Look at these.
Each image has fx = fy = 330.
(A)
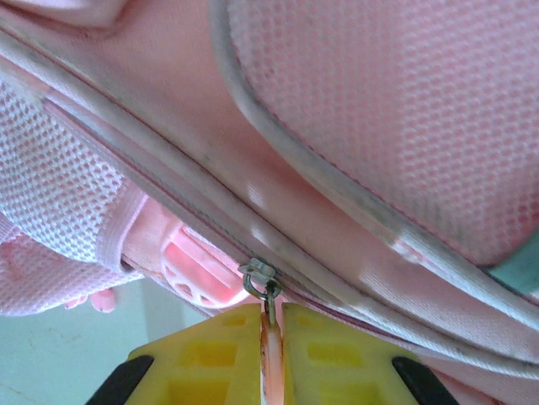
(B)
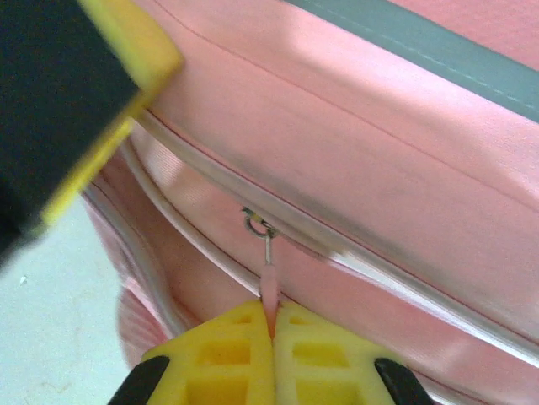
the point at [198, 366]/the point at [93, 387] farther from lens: the point at [93, 387]
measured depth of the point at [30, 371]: 212 millimeters
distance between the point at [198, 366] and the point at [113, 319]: 165 millimeters
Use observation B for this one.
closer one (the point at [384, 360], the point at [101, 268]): the point at [384, 360]
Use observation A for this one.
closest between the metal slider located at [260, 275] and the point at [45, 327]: the metal slider located at [260, 275]
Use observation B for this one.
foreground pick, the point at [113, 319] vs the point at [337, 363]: the point at [337, 363]
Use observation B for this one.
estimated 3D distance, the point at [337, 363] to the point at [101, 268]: 177 millimeters
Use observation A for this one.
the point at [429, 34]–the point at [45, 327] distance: 232 millimeters
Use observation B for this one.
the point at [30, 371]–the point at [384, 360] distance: 244 millimeters
